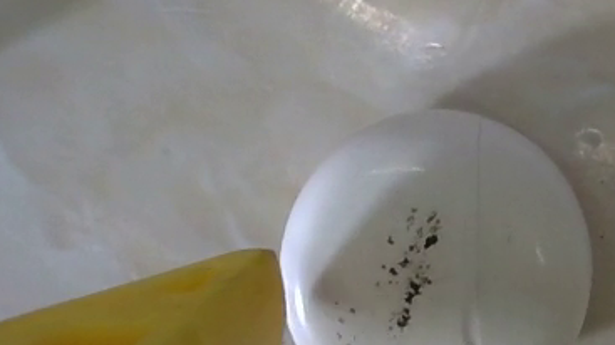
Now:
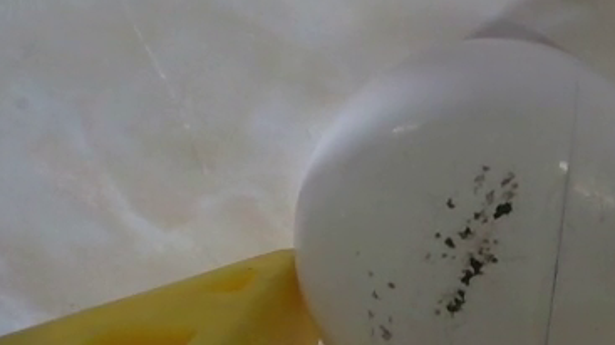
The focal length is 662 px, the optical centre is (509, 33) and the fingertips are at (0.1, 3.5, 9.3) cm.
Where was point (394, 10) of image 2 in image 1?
[456, 84]
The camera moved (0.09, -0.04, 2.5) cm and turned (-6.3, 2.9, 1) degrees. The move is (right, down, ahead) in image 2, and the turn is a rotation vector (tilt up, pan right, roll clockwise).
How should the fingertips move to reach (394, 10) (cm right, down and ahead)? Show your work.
In image 1: (456, 84)
Lens distortion: small
Corrected for the turn = (456, 84) rotated by (6.3, -2.9, -1) degrees = (423, 12)
Shift in x = 423 - 394 = 29 px
Pixels from centre = 423 - 509 = -86 px
Depth = (focal length * move right - pixels from centre * move ahead) / shift = (662 * 0.09 - (-86) * 2.5) / 29 = (59.58 - (-215)) / 29 = 274.58 / 29 = 9.5 cm
Right of the camera = (x - centre x) * depth / focal length = (394 - 509) * 9.5 / 662 = -1.7 cm
Down from the camera = (y - centre y) * depth / focal length = (10 - 33) * 9.5 / 662 = -0.3 cm
From the fingertips = (right, down, depth) - fingertips = (-1.7, -0.3, 9.5) - (0.1, 3.5, 9.3) = (-1.8, -3.8, 0.2) cm
Between the fingers? no
